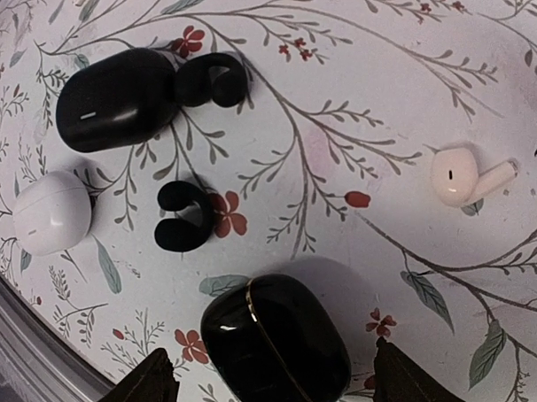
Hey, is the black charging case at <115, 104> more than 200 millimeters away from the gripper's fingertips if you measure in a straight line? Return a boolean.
false
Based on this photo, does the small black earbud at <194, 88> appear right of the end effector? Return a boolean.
false
